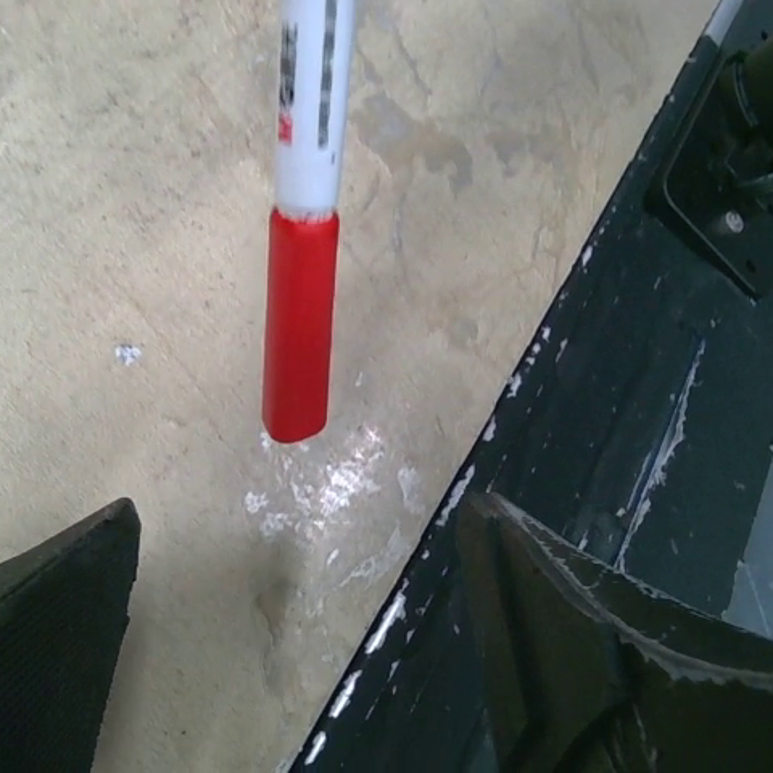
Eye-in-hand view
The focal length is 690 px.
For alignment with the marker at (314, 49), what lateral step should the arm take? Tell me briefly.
Estimate: 0.4 cm right.

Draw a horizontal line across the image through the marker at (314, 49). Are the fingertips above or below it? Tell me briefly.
The fingertips appear below the marker at (314, 49) in the image.

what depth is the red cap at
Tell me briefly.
10.8 cm from the camera.

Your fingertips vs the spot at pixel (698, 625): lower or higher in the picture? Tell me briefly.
In the picture, the fingertips appear higher than the spot at pixel (698, 625).

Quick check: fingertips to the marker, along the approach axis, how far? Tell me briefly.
Approx. 1.1 cm.

